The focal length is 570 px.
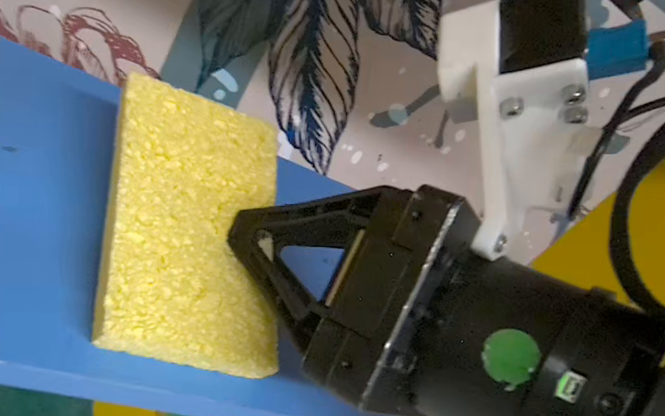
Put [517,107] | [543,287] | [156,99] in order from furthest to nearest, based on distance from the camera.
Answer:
[156,99], [517,107], [543,287]

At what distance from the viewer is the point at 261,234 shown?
0.793ft

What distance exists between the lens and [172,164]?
24.3 centimetres

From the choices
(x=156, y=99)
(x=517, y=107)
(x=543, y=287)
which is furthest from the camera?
(x=156, y=99)

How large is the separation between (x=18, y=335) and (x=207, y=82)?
395 millimetres

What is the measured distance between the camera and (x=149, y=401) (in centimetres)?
20.3

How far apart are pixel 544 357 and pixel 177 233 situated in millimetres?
140

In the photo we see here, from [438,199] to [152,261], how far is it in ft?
0.363

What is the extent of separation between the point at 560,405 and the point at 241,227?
0.135 meters

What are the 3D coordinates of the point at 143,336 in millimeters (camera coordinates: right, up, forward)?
(-71, -45, 202)

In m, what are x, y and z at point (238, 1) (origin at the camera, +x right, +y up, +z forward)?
(-0.086, 0.164, 0.515)

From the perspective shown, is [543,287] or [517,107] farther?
[517,107]

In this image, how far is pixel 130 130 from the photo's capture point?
23.6 centimetres

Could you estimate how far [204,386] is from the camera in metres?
0.218

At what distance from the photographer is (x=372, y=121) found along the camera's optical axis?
64.5 centimetres

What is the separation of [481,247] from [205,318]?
105 millimetres

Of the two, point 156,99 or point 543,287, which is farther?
point 156,99

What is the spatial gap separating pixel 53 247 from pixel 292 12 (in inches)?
14.69

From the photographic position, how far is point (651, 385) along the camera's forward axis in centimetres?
16.7

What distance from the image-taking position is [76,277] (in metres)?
0.215

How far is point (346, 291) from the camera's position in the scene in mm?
188

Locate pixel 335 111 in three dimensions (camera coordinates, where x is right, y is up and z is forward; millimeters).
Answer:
(-4, 90, 619)
